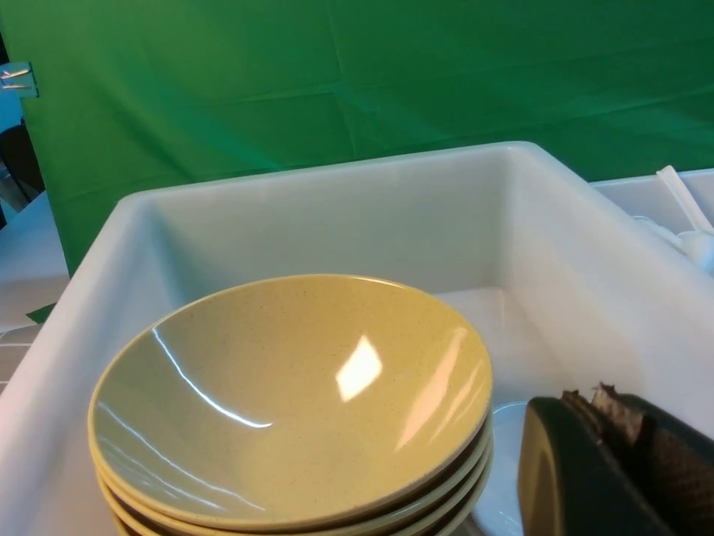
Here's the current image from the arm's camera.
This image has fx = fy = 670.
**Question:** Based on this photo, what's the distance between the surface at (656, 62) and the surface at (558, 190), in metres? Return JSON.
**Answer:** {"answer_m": 0.213}

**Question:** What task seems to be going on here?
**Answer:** Stacking or moving dishes

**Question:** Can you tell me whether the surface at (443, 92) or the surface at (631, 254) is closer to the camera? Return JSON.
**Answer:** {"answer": "surface at (631, 254)"}

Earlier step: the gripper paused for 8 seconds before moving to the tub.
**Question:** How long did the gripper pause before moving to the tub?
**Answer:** 8 seconds

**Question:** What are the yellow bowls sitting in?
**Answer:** The yellow bowls are sitting in a white tub.

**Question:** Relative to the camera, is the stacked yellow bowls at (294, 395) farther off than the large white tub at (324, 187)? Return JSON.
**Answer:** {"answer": false}

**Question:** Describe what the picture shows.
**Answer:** A stack of shiny yellow bowls sits in a white tub in front of a green cloth, with part of a dark gripper at the lower right.

